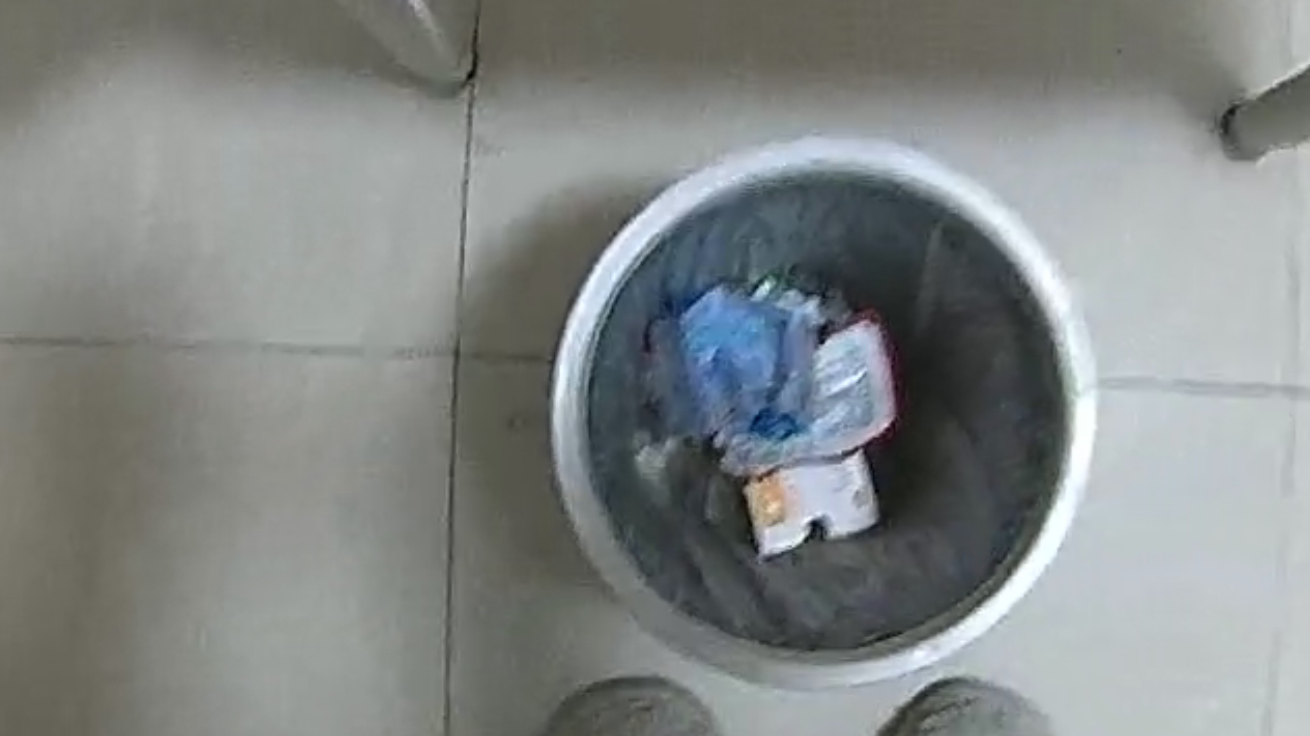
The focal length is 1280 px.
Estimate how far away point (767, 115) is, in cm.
81.5
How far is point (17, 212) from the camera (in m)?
0.80
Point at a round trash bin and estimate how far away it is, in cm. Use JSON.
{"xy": [975, 469], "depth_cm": 63.9}
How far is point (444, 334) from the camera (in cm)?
80.7
